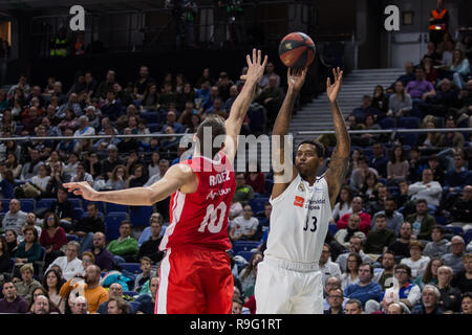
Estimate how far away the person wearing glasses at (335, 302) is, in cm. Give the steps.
Edge pixels: (334, 288), (334, 314)
Real span ≈ 29.3 cm
Span in pixels = 314 - 288 = 26 px
Focal length ≈ 760 px
Distance from the camera = focal length · real span / span in pixels = 760 · 29.3 / 26 = 856.5 cm
